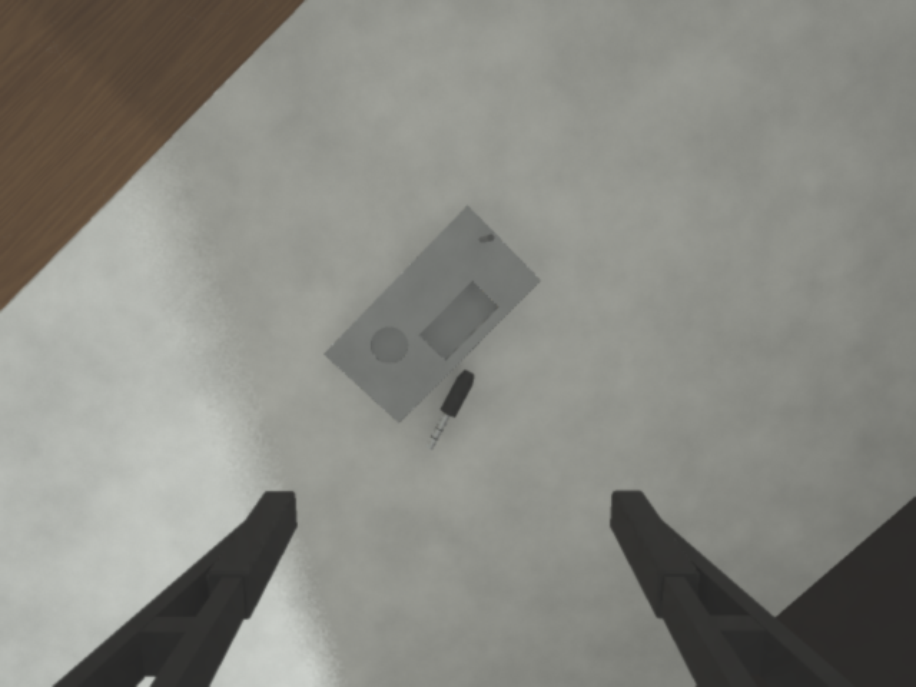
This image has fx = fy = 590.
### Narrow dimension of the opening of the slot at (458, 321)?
Roughly 0.026 meters

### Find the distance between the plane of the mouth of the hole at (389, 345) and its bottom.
Roughly 0.006 meters

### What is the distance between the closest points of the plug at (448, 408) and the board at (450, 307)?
Roughly 0.007 meters

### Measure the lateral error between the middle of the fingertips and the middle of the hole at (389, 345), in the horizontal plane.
Roughly 0.031 meters

